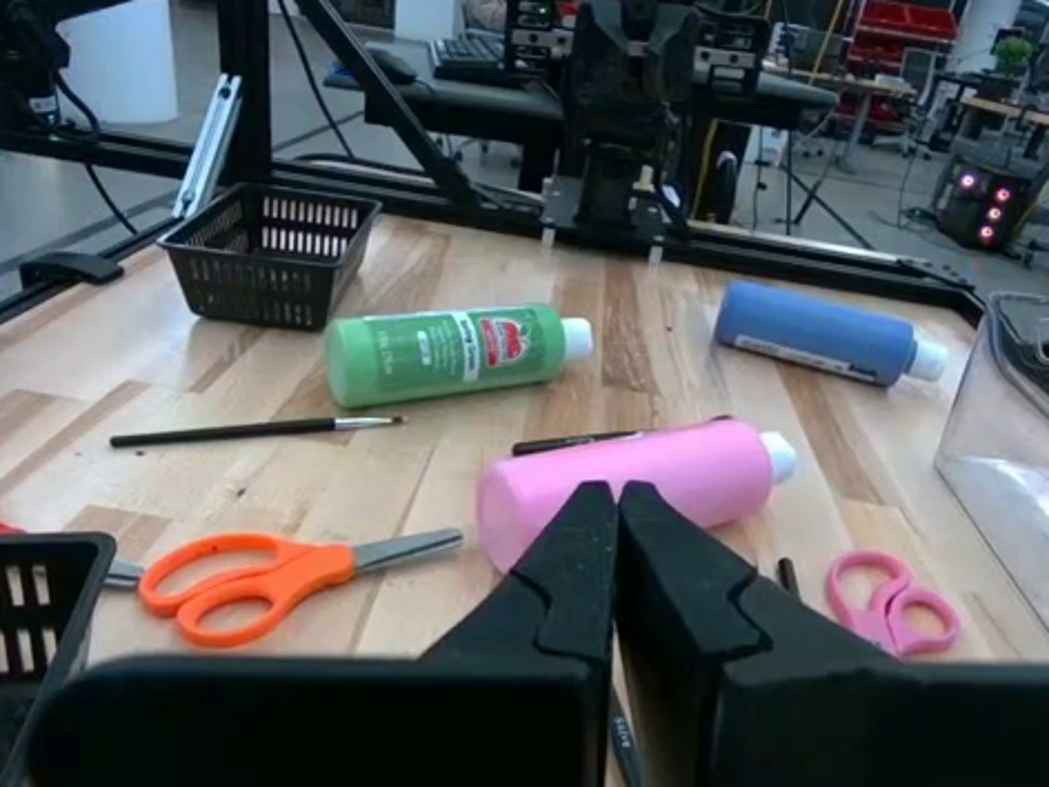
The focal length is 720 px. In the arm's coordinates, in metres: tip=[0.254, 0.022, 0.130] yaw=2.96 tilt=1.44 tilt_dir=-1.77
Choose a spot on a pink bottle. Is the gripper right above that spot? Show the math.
Pink bottle: pixel (712, 463)
Where the gripper would land: below the picture
Offset right in the picture ≈ 0.083 m
Offset up in the picture ≈ 0.190 m
Picture right, in the arm's axes = (cos(yaw), sin(yaw)) = (cos(2.96), sin(2.96)) = (-0.984, 0.181)
Picture up, in the arm's axes = (-sin(yaw), cos(yaw)) = (-0.181, -0.984)
Move = offset right · picture right + offset up · picture up = 0.083 · (-0.984, 0.181) + 0.190 · (-0.181, -0.984) = (-0.116, -0.172) m
Target = tip + move = (0.254, 0.022) + (-0.116, -0.172) = (0.138, -0.150) m
Length of the move = √((-0.116)² + (-0.172)²) = 0.207 m
Lined up (within 0.02 m)? 0.207 ≥ 0.02, so no
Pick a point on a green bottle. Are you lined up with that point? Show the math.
Green bottle: pixel (401, 356)
Where the gripper would land: below the picture
Offset right in the picture ≈ -0.073 m
Offset up in the picture ≈ 0.264 m
Picture right, in the arm's axes = (cos(yaw), sin(yaw)) = (cos(2.96), sin(2.96)) = (-0.984, 0.181)
Picture up, in the arm's axes = (-sin(yaw), cos(yaw)) = (-0.181, -0.984)
Move = offset right · picture right + offset up · picture up = -0.073 · (-0.984, 0.181) + 0.264 · (-0.181, -0.984) = (0.024, -0.273) m
Target = tip + move = (0.254, 0.022) + (0.024, -0.273) = (0.278, -0.251) m
Length of the move = √(0.024² + (-0.273)²) = 0.274 m
Lined up (within 0.02 m)? 0.274 ≥ 0.02, so no
